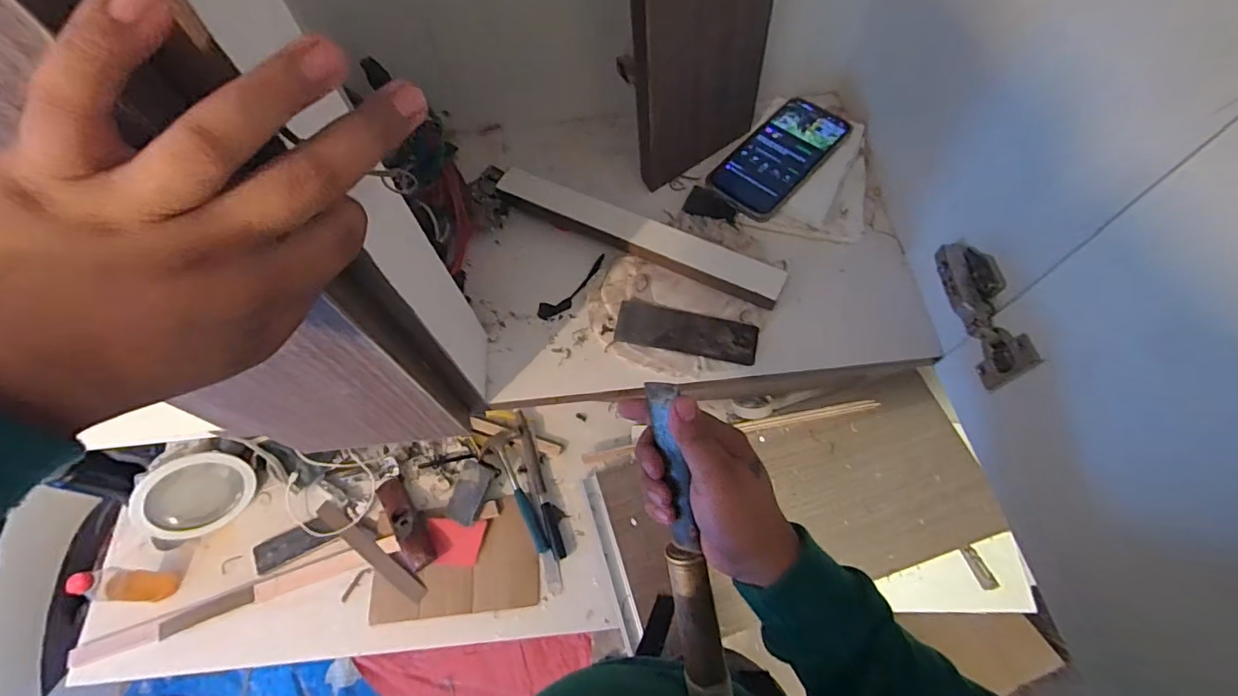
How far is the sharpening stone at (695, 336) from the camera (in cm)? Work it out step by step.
Edge pixels: (616, 318), (757, 346)
Physical size ≈ 13.7 cm
Size in pixels = √((757 − 616)² + (346 − 318)²) = 144 px
Focal length ≈ 520 px
Distance from the camera = focal length × physical size ÷ size in pixels = 520 × 13.7 ÷ 144 = 49.5 cm
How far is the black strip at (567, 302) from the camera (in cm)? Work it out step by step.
Edge pixels: (536, 314), (604, 260)
Physical size ≈ 8.8 cm
Size in pixels = √((604 − 536)² + (314 − 260)²) = 87 px
Distance from the camera = focal length × physical size ÷ size in pixels = 520 × 8.8 ÷ 87 = 52.6 cm
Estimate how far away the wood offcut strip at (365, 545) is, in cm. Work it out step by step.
Edge pixels: (322, 504), (423, 597)
Physical size ≈ 26.6 cm
Size in pixels = √((423 − 322)² + (597 − 504)²) = 137 px
Distance from the camera = focal length × physical size ÷ size in pixels = 520 × 26.6 ÷ 137 = 101.0 cm
